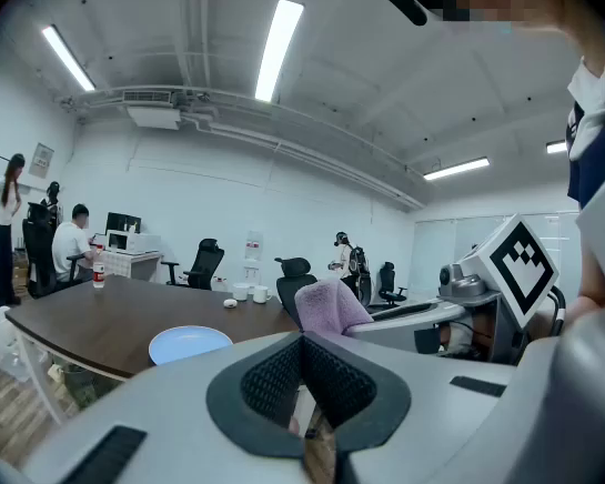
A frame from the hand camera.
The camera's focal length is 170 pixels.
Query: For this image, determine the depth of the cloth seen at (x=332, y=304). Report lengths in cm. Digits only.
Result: 14.2
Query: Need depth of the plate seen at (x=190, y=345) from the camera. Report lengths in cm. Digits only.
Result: 42.8
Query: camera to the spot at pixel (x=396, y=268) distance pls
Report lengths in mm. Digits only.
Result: 4463
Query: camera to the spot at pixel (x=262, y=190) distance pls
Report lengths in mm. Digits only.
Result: 3234
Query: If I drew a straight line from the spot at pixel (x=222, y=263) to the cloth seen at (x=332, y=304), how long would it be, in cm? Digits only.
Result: 304.2
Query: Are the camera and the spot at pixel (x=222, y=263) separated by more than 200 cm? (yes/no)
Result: yes
